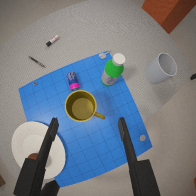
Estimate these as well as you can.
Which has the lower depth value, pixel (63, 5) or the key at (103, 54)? The key at (103, 54).
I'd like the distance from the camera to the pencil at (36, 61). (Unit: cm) 38.6 centimetres.
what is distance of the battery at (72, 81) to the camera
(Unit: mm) 360 millimetres.
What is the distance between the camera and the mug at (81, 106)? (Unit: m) 0.378 metres.
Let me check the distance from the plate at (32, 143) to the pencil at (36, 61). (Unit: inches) 12.6 inches.
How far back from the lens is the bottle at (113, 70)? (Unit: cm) 27.8 centimetres.
